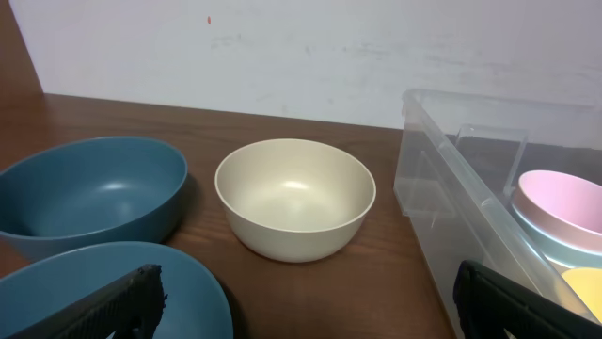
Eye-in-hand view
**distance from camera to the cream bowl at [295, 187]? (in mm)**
Somewhere near 400 mm.

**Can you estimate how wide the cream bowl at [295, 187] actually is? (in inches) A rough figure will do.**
About 6 in across.

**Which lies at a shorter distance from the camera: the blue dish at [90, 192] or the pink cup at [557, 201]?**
That would be the pink cup.

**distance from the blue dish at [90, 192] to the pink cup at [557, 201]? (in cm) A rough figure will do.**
47 cm or so.

